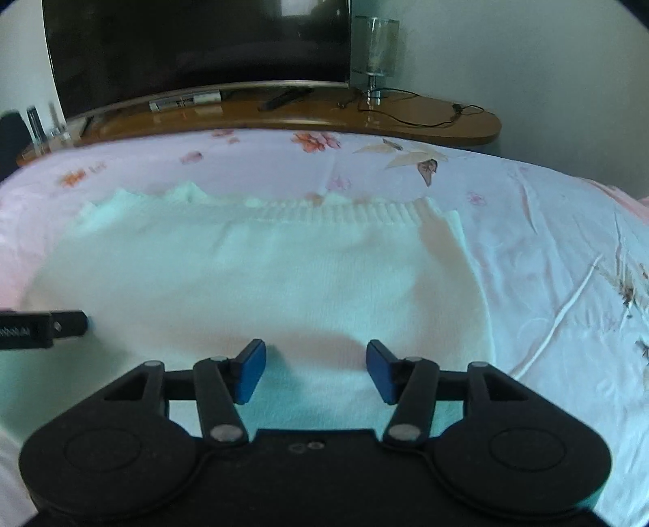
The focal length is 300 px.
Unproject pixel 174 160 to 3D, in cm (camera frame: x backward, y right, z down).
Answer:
(-36.0, -19.8, -15.9)

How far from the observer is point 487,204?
11.52 inches

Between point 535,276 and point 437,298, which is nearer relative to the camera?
point 437,298

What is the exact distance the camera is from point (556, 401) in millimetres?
145

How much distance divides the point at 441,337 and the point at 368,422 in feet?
0.22

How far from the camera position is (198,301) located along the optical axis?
0.620 ft

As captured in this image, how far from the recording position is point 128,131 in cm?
76.5

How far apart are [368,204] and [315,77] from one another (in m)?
0.66

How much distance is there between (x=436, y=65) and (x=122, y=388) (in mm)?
1135

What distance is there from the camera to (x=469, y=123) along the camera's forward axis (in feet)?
2.37

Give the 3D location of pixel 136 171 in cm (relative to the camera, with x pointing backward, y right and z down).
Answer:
(-34.4, -25.1, -14.4)

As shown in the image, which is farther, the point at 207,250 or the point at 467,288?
the point at 207,250

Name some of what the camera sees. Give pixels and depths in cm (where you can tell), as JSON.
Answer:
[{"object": "glass lamp", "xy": [375, 48]}, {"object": "wooden shelf", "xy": [405, 118], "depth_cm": 70.2}]

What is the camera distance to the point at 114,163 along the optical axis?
1.203 ft

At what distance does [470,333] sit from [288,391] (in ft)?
0.36

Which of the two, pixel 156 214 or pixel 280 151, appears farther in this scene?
pixel 280 151

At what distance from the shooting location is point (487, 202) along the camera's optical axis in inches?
11.63

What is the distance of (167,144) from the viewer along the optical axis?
40.0cm
